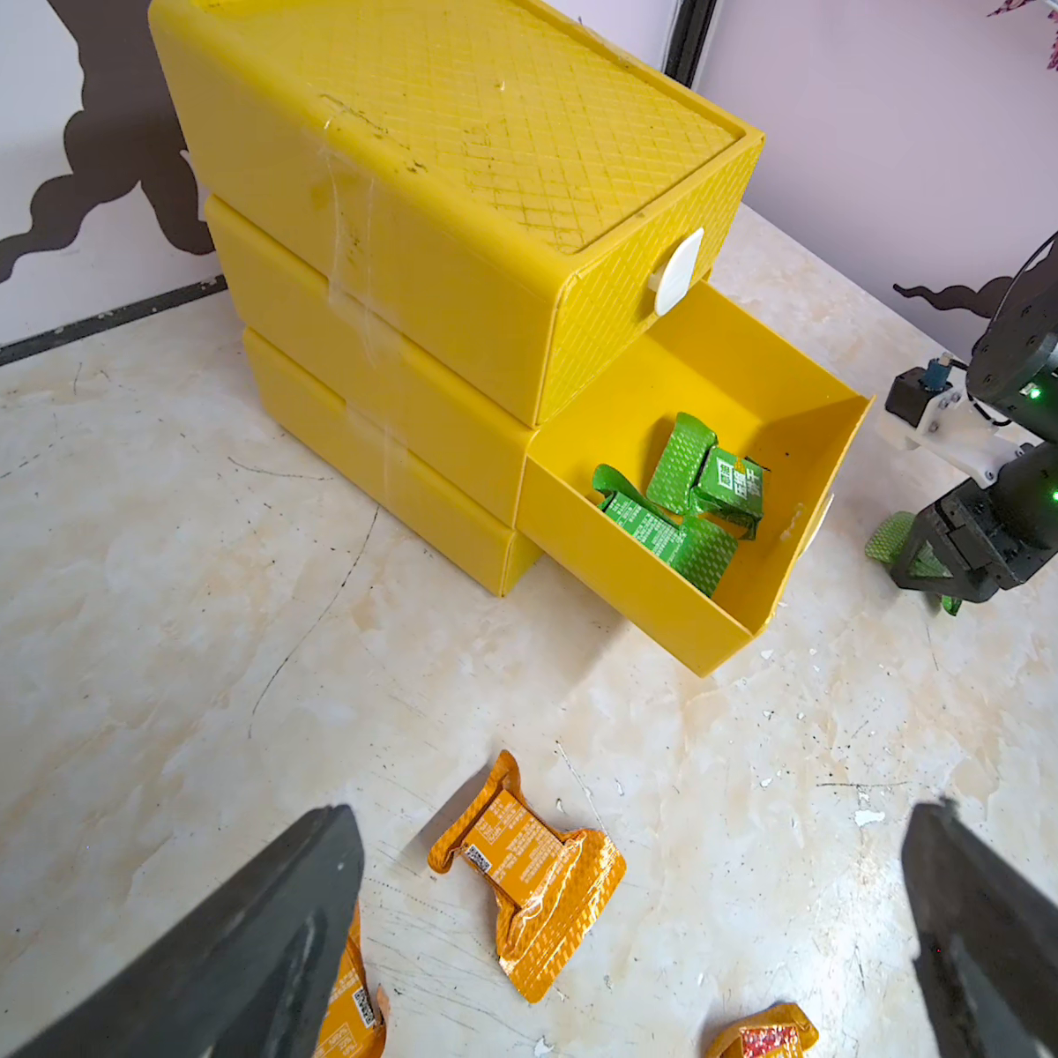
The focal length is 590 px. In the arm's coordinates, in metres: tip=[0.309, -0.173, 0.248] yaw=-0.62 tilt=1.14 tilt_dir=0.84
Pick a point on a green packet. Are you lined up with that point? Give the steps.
Green packet: pixel (696, 548)
Spot straight below the gripper: (509, 939)
Gap right in the picture ≈ 0.076 m
Gap up in the picture ≈ 0.157 m
Picture right, in the arm's axes = (cos(yaw), sin(yaw)) = (cos(-0.62), sin(-0.62)) = (0.814, -0.581)
Picture up, in the arm's axes = (-sin(yaw), cos(yaw)) = (0.581, 0.814)
Move = gap right × picture right + gap up × picture up = 0.076 × (0.814, -0.581) + 0.157 × (0.581, 0.814) = (0.153, 0.084) m
Goal = tip + move = (0.309, -0.173) + (0.153, 0.084) = (0.462, -0.089) m
Distance to move = √(0.153² + 0.084²) = 0.175 m
Lined up (within 0.02 m)? 0.175 ≥ 0.02, so no
